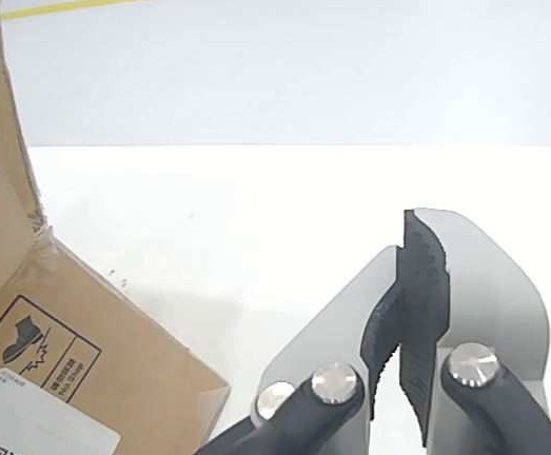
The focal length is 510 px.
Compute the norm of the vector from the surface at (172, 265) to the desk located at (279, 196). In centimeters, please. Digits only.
10.0
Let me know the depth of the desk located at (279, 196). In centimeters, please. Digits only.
43.4
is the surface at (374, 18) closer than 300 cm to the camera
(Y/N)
Y
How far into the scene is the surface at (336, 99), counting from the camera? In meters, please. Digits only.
1.570
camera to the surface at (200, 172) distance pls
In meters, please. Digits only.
0.497
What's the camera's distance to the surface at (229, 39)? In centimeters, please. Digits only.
206.5
